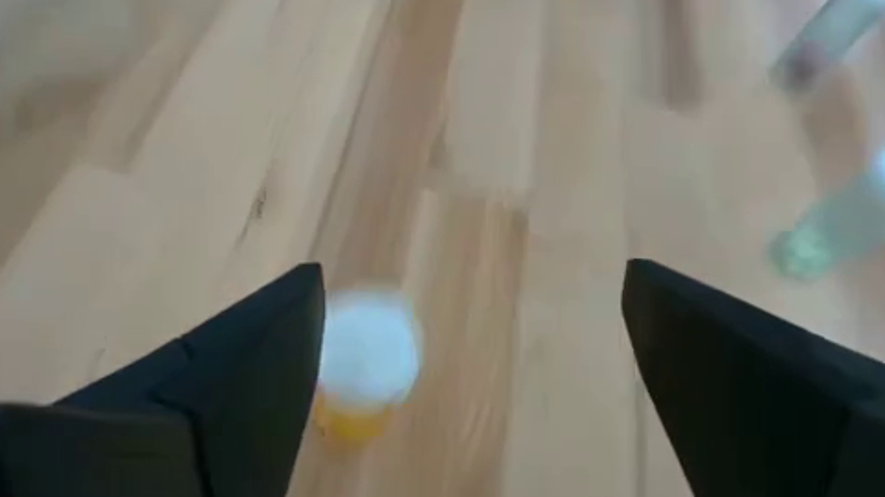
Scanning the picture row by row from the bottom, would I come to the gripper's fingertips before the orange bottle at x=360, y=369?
No.
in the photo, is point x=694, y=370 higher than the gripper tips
No.
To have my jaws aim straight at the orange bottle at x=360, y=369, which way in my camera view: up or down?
Move the hand down.
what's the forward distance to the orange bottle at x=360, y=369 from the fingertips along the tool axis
The orange bottle at x=360, y=369: 1.6 centimeters.
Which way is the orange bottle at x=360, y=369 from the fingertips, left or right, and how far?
Around 2.3 centimeters left.
